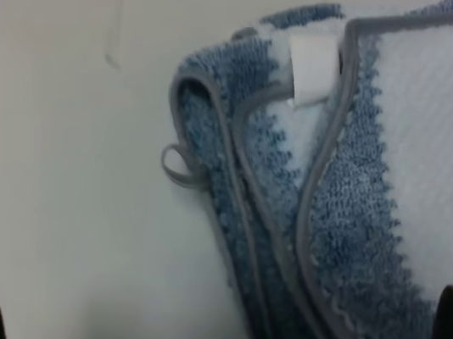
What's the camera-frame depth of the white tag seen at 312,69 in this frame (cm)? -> 23.2 cm
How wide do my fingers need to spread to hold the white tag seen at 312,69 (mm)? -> 20 mm
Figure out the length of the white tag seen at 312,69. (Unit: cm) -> 3.2 cm
